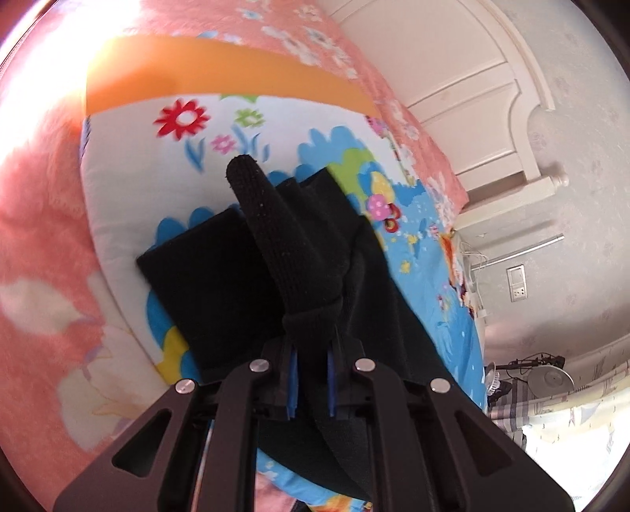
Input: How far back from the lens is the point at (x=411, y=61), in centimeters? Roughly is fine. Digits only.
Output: 64
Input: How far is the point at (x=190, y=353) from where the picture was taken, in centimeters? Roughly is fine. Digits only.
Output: 10
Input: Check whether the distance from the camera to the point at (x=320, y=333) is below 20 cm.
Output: yes
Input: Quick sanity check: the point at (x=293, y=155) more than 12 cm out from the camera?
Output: yes
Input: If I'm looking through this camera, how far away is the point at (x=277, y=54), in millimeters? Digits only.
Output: 302
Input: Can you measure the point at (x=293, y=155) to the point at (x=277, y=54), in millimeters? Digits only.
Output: 256
